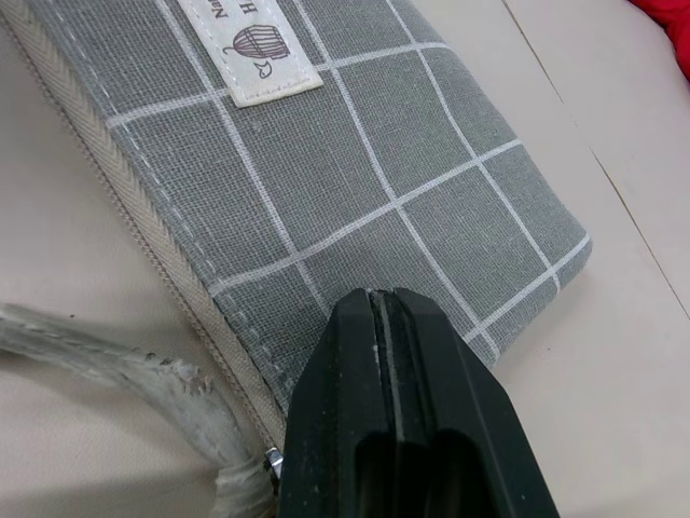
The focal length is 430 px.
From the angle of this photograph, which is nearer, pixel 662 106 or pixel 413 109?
pixel 413 109

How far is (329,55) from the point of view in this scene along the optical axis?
118mm

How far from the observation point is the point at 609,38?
278 millimetres

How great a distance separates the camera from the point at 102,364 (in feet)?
0.268

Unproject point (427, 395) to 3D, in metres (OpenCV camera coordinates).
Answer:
(0.013, 0.020, 0.061)

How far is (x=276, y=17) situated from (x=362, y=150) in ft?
0.139

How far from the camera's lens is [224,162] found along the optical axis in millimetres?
95

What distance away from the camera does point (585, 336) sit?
0.148m

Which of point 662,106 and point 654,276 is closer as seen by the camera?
point 654,276

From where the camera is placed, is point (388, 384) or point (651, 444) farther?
point (651, 444)

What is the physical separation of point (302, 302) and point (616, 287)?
14.0cm

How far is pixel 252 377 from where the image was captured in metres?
0.085

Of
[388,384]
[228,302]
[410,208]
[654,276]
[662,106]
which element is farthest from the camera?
[662,106]

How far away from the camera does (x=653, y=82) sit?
27.9cm

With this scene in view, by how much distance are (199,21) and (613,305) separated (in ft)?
0.559

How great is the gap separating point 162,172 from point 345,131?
0.160 ft

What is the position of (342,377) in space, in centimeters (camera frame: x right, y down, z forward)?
(0.0, 1.8, 6.4)

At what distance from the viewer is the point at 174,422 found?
0.083 metres

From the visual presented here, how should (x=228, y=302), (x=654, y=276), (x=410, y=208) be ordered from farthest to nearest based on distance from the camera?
(x=654, y=276) → (x=410, y=208) → (x=228, y=302)

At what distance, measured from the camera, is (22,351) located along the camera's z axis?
7.8 centimetres

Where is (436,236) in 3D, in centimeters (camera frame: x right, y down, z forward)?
(2.7, -0.6, 11.8)

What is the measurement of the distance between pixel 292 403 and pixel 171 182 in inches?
2.07

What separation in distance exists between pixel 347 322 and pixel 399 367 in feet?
0.049
